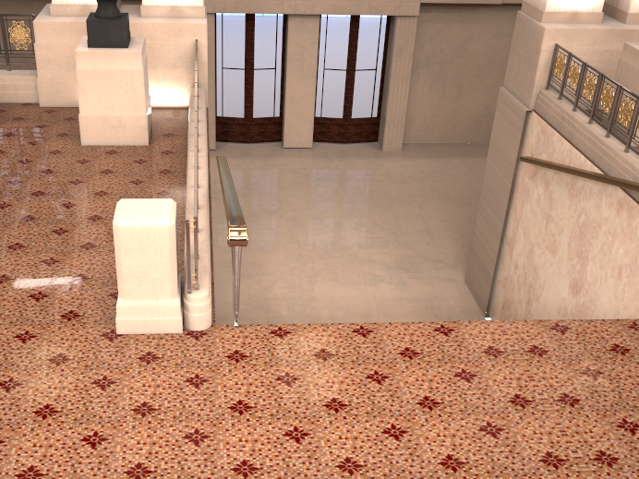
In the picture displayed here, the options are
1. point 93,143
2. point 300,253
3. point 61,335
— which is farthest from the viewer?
point 300,253

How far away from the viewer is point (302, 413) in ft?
15.4

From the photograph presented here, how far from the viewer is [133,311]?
17.4 feet

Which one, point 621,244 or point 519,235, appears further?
point 519,235

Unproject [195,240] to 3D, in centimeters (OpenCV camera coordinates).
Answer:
(-81, 1, 529)

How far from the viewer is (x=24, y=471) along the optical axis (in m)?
4.11

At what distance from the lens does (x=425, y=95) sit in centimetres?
1792

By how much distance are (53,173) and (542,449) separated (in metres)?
5.34

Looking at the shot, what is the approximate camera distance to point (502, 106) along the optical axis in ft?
36.8

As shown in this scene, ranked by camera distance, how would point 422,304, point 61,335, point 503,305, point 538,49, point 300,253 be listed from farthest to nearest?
point 300,253
point 422,304
point 503,305
point 538,49
point 61,335

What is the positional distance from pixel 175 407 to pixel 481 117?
1474 centimetres

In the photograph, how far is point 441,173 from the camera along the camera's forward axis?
16728 millimetres

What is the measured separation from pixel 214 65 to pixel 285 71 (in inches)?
58.0

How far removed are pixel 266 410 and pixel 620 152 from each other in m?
5.26

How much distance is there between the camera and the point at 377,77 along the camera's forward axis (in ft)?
57.5

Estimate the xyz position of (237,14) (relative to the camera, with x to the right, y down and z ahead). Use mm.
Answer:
(-1624, -4391, 16538)

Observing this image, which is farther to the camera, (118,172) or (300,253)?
(300,253)

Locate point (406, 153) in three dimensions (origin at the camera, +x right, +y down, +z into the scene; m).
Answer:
(1.83, -1.79, 17.71)

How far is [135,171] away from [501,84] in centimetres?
1182

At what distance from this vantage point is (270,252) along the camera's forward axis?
13185mm

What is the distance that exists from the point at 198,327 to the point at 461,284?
7.73 meters

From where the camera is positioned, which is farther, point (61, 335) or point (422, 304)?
point (422, 304)

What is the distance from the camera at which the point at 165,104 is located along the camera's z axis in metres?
9.84
